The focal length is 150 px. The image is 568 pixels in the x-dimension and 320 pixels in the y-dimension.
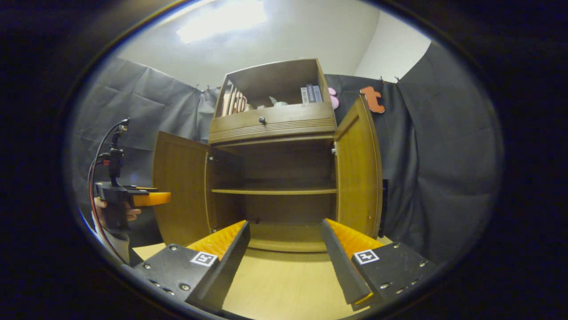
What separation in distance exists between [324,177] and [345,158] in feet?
1.53

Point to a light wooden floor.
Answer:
[284,284]

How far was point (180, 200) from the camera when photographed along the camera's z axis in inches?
15.41

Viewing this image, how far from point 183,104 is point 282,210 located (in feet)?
3.61

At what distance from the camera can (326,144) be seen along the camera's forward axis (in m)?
0.62

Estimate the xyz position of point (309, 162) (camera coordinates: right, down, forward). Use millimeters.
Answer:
(149, -11, 851)

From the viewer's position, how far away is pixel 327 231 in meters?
0.13

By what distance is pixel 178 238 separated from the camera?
335 millimetres

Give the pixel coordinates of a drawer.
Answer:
[273, 122]

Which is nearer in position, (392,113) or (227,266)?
(227,266)

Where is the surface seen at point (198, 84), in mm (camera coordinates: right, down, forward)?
(-778, -805, 915)

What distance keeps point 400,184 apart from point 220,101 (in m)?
1.23

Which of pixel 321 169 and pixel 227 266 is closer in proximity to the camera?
pixel 227 266

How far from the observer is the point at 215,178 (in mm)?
604

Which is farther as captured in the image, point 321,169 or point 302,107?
point 321,169

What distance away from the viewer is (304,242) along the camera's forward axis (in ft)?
1.87

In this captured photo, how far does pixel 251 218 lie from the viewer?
86.6 cm

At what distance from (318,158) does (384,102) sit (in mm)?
781

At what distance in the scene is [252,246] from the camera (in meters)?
0.54
